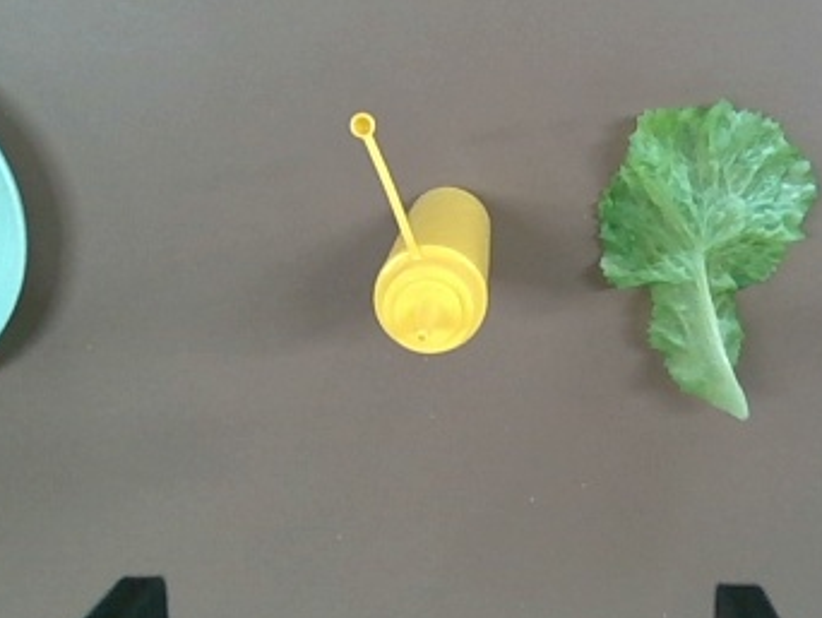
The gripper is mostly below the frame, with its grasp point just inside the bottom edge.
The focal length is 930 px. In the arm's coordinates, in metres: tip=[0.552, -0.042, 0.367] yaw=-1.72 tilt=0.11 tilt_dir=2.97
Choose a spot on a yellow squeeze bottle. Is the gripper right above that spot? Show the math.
Yellow squeeze bottle: at (433, 280)
Going straight down, the gripper lands at: (479, 290)
Error right in the picture ≈ -0.018 m
Error up in the picture ≈ 0.006 m
Picture right, in the arm's axes = (cos(yaw), sin(yaw)) = (cos(-1.72), sin(-1.72)) = (-0.149, -0.989)
Picture up, in the arm's axes = (-sin(yaw), cos(yaw)) = (0.989, -0.149)
Move = error right * picture right + error up * picture up = -0.018 * (-0.149, -0.989) + 0.006 * (0.989, -0.149) = (0.009, 0.017) m
Goal = tip + move = (0.552, -0.042) + (0.009, 0.017) = (0.561, -0.025) m
Length of the move = sqrt(0.009^2 + 0.017^2) = 0.019 m
Lined up (within 0.02 m)? 0.019 < 0.02, so yes
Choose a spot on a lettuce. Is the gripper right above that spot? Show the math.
Lettuce: at (710, 195)
Going straight down, the gripper lands at: (479, 290)
Error right in the picture ≈ 0.122 m
Error up in the picture ≈ 0.018 m
Picture right, in the arm's axes = (cos(yaw), sin(yaw)) = (cos(-1.72), sin(-1.72)) = (-0.149, -0.989)
Picture up, in the arm's axes = (-sin(yaw), cos(yaw)) = (0.989, -0.149)
Move = error right * picture right + error up * picture up = 0.122 * (-0.149, -0.989) + 0.018 * (0.989, -0.149) = (0.000, -0.123) m
Goal = tip + move = (0.552, -0.042) + (0.000, -0.123) = (0.552, -0.165) m
Length of the move = sqrt(0.000^2 + (-0.123)^2) = 0.123 m
Lined up (within 0.02 m)? 0.123 >= 0.02, so no
